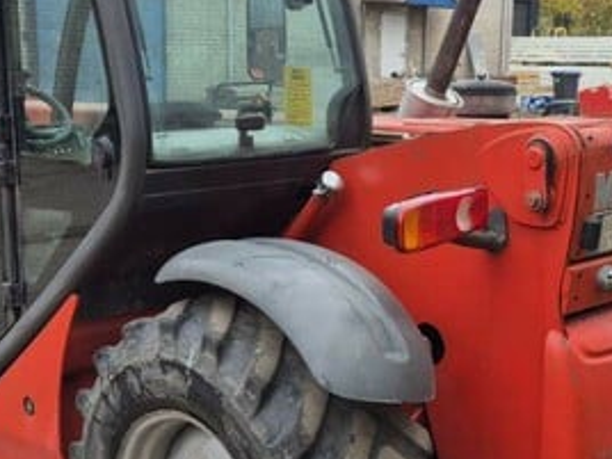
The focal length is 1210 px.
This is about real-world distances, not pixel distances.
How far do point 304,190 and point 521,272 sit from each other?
0.87 meters

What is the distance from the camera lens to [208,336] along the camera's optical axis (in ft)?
9.33

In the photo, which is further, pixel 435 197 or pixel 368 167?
pixel 368 167

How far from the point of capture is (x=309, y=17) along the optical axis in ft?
12.1

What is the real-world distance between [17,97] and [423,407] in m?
1.49

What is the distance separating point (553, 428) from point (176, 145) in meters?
1.26

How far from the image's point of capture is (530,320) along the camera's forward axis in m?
2.85

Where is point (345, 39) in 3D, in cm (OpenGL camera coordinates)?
(13, 57, -375)

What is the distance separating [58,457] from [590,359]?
1559 millimetres

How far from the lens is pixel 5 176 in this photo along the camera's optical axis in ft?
11.8

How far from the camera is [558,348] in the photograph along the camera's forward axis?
2778mm

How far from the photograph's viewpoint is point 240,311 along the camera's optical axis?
2.92 metres

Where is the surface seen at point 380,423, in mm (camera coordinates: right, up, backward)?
(170, -442, -2726)

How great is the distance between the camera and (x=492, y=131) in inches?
116

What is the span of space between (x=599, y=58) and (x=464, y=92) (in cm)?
2461

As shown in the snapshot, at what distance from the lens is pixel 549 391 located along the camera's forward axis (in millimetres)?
2773

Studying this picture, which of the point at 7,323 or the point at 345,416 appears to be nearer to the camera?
the point at 345,416

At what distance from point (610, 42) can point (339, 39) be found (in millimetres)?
24549

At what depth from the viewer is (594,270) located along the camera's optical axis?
2869 millimetres

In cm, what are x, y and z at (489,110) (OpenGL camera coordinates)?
(57, 36, -373)
